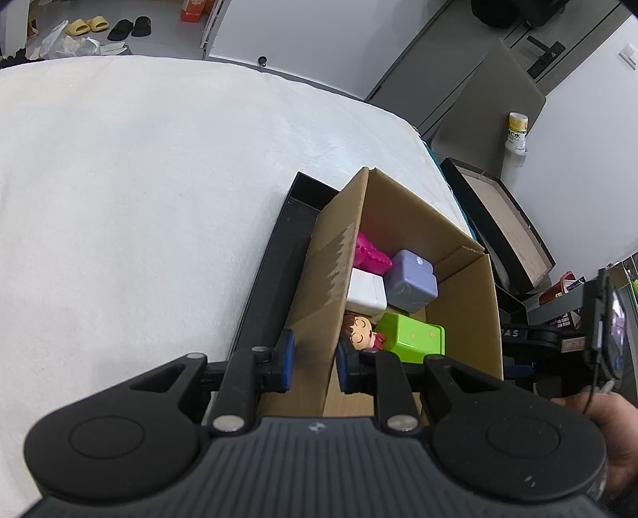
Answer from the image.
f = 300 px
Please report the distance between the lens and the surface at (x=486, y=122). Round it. about 65 cm
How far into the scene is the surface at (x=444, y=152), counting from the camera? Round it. about 68 cm
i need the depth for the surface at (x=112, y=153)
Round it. about 22 cm
